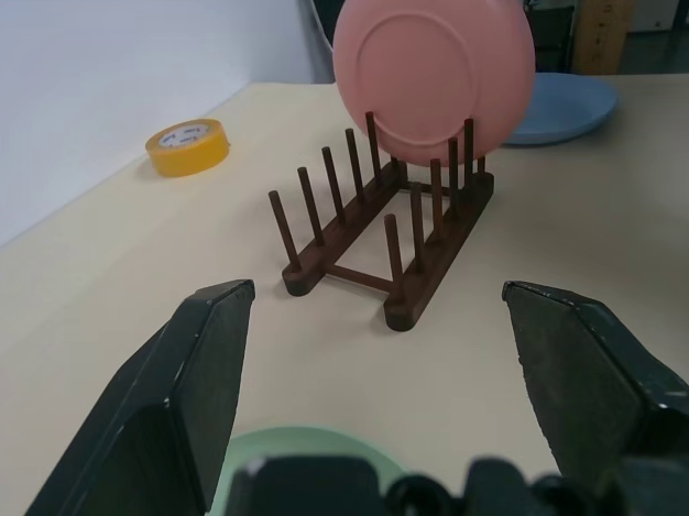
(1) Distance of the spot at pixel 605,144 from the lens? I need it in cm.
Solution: 44.9 cm.
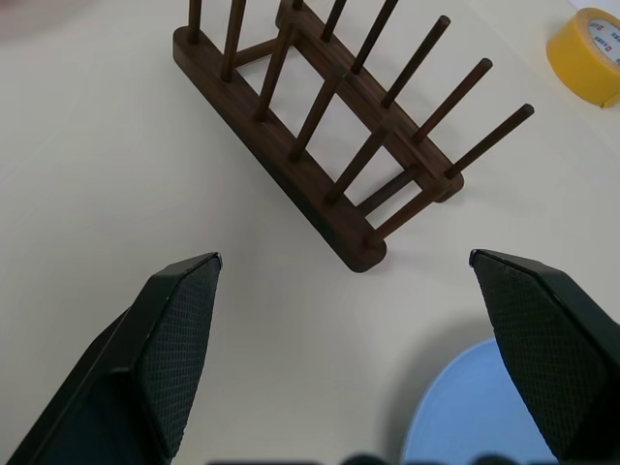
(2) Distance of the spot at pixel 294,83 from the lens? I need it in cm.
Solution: 29.5 cm.
